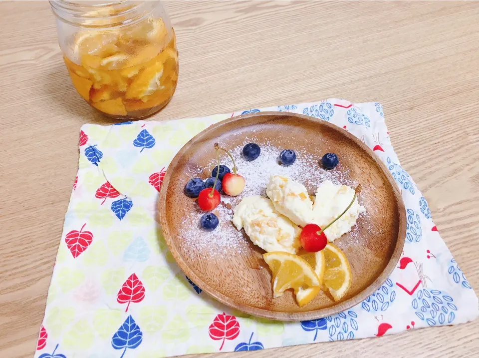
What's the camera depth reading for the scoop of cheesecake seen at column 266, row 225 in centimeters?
40cm
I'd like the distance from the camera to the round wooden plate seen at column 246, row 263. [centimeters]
40cm
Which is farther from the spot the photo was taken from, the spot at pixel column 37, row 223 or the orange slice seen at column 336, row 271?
the spot at pixel column 37, row 223
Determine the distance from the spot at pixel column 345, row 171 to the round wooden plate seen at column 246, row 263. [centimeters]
13cm
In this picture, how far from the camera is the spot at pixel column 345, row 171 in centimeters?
45cm
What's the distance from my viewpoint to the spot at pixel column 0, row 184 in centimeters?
47cm
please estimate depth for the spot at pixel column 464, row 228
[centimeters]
43cm
